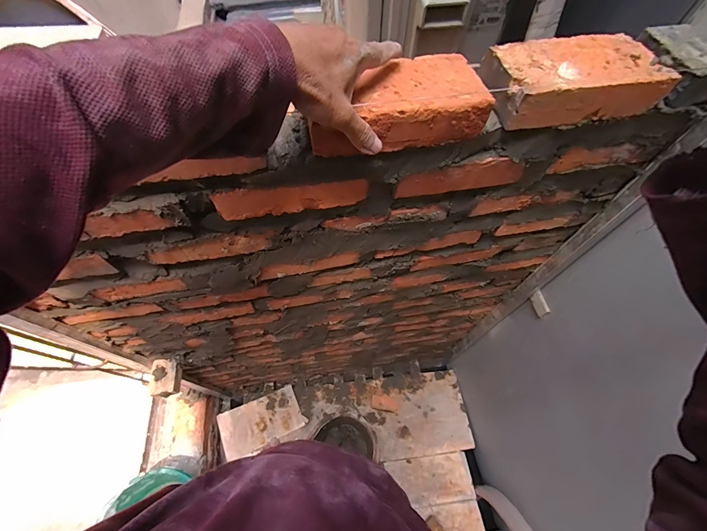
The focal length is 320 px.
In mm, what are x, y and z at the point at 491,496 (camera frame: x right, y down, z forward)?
(498, 830, 1154)

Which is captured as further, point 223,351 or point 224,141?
point 223,351

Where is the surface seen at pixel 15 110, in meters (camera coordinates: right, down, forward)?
(-0.162, -0.074, 0.154)

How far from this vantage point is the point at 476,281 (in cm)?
76.4

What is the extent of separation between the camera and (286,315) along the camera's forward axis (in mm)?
716

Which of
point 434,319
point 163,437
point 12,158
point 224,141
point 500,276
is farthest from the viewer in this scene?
point 163,437

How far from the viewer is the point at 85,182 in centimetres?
17.4

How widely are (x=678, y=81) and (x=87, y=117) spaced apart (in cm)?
54.7

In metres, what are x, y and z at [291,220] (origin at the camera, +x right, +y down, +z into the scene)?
(-0.085, -0.062, 0.441)

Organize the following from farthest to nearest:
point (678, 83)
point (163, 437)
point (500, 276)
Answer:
point (163, 437)
point (500, 276)
point (678, 83)

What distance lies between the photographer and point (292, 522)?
0.814 feet

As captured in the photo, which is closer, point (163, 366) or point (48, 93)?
point (48, 93)

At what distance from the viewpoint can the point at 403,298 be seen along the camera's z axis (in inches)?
29.97

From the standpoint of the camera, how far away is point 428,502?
117.3 centimetres

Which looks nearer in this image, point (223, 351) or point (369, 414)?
point (223, 351)

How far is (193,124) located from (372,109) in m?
0.173

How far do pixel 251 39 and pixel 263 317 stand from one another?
0.567m

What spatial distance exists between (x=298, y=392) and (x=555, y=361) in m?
0.955

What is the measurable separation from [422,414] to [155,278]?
1.167 m

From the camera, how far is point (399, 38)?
557 millimetres

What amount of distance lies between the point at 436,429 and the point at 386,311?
2.488 feet

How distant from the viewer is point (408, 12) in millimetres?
526

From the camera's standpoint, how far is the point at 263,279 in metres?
0.539
